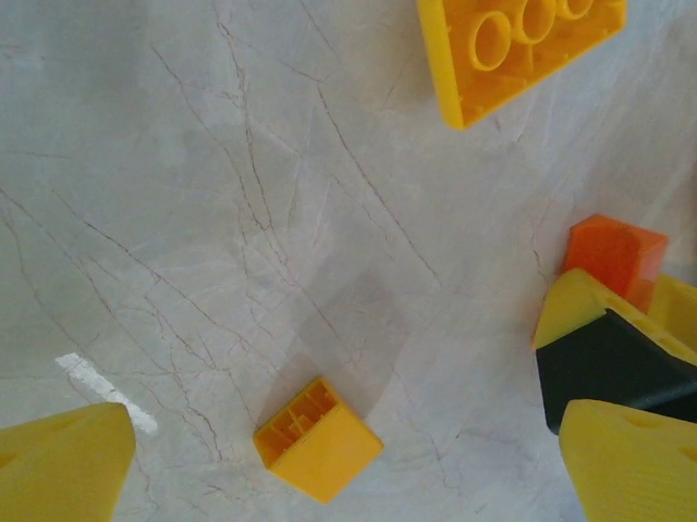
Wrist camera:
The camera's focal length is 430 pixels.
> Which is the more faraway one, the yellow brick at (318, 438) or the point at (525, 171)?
point at (525, 171)
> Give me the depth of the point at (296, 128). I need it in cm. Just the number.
10.9
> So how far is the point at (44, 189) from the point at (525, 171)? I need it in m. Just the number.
0.151
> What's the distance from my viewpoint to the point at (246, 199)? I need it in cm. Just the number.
11.0
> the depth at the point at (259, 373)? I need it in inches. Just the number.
5.3
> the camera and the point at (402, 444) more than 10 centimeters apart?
Yes.
